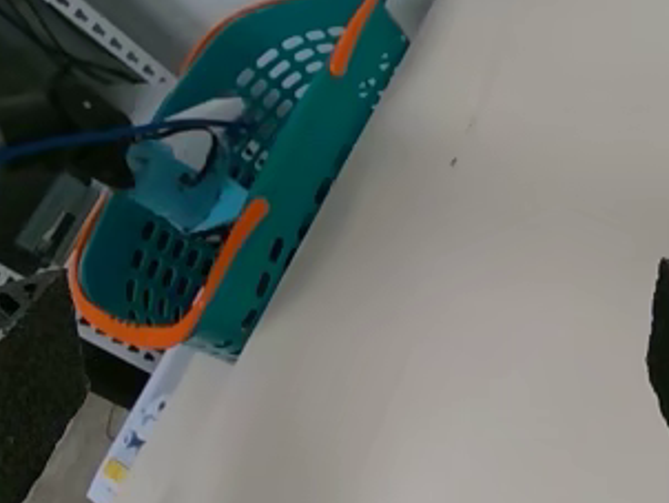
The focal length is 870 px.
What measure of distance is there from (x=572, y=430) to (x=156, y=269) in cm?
56.0

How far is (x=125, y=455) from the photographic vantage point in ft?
4.193

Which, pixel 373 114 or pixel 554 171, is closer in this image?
pixel 554 171

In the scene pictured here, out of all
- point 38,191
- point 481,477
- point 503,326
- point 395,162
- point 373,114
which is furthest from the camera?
point 38,191

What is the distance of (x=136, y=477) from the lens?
0.969 meters

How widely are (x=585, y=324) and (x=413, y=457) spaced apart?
13.4 centimetres

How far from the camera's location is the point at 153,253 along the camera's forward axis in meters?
0.916

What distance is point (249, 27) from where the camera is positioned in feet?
3.098

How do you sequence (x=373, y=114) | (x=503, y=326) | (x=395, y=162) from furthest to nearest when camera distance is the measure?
1. (x=373, y=114)
2. (x=395, y=162)
3. (x=503, y=326)

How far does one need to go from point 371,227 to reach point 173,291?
12.42 inches

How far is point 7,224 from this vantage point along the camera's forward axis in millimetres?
1280

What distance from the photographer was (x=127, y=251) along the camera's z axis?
0.895 metres

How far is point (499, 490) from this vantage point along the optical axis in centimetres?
47.0

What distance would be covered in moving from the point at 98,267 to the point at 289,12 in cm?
32.0

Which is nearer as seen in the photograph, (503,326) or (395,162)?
(503,326)

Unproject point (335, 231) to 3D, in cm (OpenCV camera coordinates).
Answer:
(0.2, -1.5, 71.0)

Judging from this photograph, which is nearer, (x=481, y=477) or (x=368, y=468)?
(x=481, y=477)

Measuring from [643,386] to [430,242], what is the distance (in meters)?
0.215

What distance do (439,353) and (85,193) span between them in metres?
0.900

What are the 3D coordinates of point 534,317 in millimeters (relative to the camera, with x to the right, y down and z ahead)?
(122, 40, 518)

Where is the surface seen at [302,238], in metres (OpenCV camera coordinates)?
(-0.025, -0.010, 0.740)

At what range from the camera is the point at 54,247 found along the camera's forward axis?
1314 mm

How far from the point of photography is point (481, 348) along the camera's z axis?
535 mm
